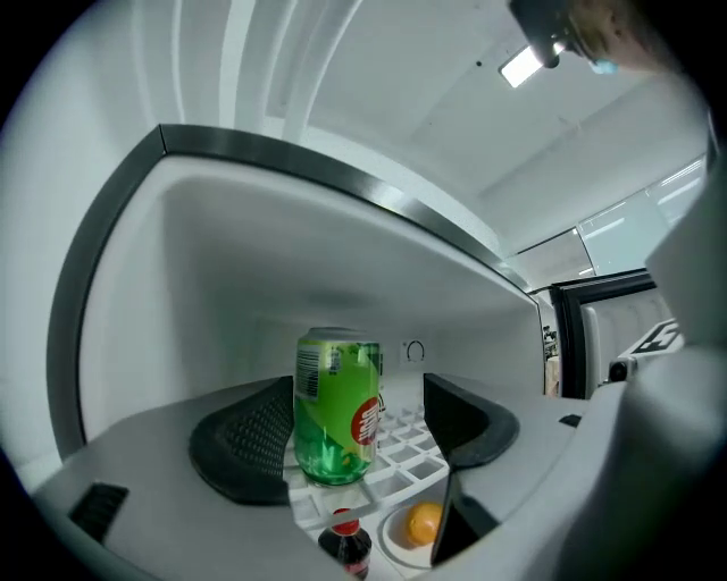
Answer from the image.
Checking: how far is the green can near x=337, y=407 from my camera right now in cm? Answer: About 9.4cm.
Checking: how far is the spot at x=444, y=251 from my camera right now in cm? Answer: About 8.4cm.
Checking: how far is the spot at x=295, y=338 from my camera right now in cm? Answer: About 22.5cm.
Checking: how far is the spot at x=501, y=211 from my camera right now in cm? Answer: About 200.0cm.
